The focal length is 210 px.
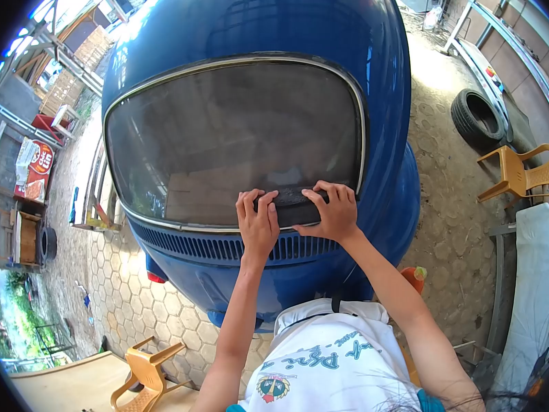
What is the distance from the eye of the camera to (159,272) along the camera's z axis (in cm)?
96.3

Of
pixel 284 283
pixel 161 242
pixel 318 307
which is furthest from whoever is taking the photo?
pixel 284 283

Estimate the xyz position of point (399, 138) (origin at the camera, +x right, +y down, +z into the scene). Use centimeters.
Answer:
(32.7, -18.3, 46.8)

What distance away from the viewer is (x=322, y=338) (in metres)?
0.33

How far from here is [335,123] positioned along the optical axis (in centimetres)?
43.9

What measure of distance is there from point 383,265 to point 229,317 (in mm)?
338

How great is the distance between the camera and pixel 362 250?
412mm

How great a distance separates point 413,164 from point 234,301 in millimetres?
832

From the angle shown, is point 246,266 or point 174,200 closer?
point 246,266

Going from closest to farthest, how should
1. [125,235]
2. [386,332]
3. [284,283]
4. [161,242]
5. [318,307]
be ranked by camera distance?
[386,332], [318,307], [161,242], [284,283], [125,235]

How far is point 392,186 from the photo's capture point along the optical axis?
537 millimetres

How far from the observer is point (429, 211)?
1291mm

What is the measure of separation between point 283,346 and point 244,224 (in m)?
0.26

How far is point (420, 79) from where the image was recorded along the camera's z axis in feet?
4.94

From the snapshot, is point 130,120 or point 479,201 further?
point 479,201

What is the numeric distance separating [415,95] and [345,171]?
1.88m

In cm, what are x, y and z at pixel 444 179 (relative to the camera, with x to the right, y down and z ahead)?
(141.6, -24.4, 132.8)

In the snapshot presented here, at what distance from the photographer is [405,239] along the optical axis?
29.95 inches

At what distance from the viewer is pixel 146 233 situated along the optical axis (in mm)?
597

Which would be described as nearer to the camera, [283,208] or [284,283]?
[283,208]

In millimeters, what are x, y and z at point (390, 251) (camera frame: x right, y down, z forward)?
(488, 189, 783)

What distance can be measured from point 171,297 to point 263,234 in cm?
160.5

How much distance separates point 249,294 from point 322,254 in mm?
241
